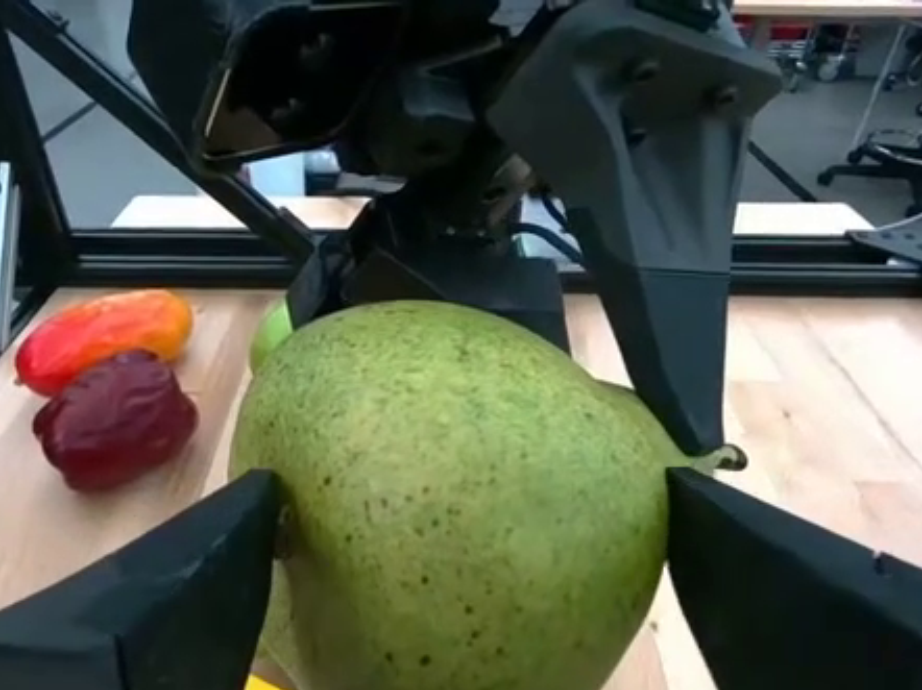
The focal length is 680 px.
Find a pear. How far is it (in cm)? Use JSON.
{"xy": [468, 461], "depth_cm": 9.2}
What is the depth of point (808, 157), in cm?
294.0
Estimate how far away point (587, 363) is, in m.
0.475
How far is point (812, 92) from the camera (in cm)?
365.4
